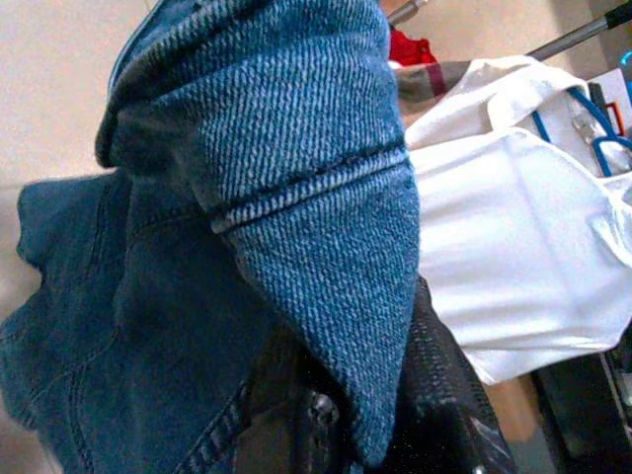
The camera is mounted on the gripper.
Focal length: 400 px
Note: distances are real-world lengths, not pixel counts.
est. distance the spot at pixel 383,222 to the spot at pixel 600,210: 53.7 centimeters
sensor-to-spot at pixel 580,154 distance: 52.6 centimeters
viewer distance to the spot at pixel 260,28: 6.2 centimeters
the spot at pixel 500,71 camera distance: 50.9 centimeters
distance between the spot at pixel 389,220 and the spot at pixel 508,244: 54.4 centimeters
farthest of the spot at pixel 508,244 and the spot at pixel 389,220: The spot at pixel 508,244
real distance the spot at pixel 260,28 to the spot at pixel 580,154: 59.3 centimeters
